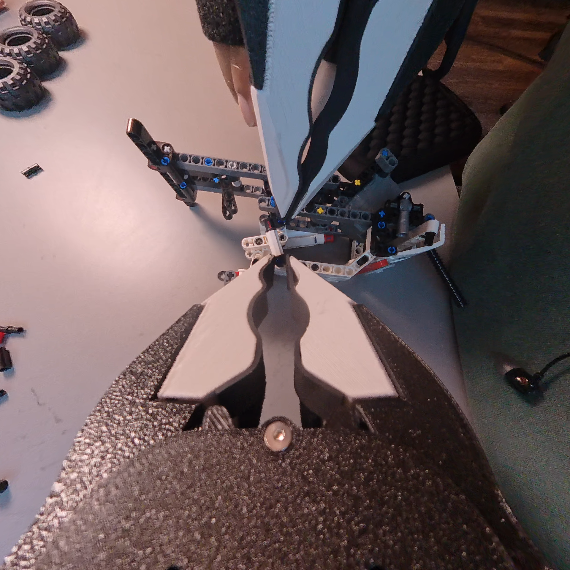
lens-to-spot at (526, 120) distance (centimetres) ... 16.5
closer one (the spot at (50, 204), the spot at (22, 117)) ... spot at (50, 204)
closest between the spot at (530, 144) and the spot at (353, 405) ... spot at (353, 405)
depth at the spot at (364, 173) (centimetres) ... 16.7
